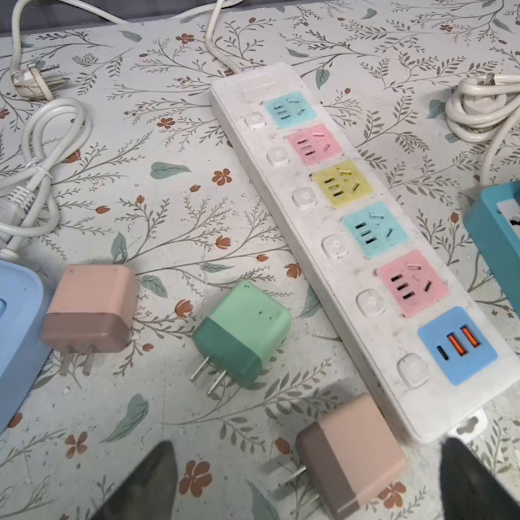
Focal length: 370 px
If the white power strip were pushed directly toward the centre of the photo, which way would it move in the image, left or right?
left
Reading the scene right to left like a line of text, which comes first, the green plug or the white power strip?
the white power strip
